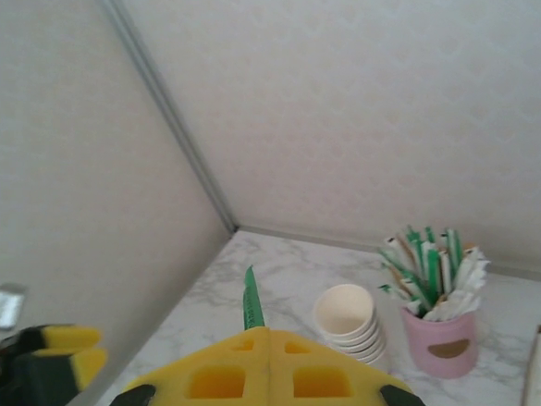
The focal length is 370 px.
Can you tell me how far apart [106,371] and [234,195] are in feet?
1.804

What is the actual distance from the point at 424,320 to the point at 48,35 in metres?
0.832

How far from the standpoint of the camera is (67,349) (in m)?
0.419

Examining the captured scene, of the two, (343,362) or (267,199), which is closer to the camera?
(343,362)

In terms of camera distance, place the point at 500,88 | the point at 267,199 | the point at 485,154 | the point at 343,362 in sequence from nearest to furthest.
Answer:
the point at 343,362, the point at 500,88, the point at 485,154, the point at 267,199

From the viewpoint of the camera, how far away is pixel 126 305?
2.923ft

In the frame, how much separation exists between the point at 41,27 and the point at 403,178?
747 millimetres

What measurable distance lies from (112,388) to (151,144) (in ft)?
1.883

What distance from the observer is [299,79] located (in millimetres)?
663

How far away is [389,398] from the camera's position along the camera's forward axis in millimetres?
60

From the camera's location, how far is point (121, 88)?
831 millimetres

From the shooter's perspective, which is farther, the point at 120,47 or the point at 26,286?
the point at 120,47

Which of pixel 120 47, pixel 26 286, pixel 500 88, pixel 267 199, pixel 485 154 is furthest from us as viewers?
pixel 267 199

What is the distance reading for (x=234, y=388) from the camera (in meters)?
0.072

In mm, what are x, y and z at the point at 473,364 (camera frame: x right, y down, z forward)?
(319, 256, 570)

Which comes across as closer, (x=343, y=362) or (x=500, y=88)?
(x=343, y=362)

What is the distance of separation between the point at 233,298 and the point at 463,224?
53.3 centimetres

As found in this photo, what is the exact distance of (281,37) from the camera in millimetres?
625

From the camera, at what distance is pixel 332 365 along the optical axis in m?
0.071

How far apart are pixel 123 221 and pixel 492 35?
2.605 feet

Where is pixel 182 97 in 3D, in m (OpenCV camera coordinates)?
(-0.213, -0.255, 0.883)

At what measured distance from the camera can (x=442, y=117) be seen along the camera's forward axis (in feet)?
1.873

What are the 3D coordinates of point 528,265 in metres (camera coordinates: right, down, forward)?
(0.479, 0.117, 0.674)
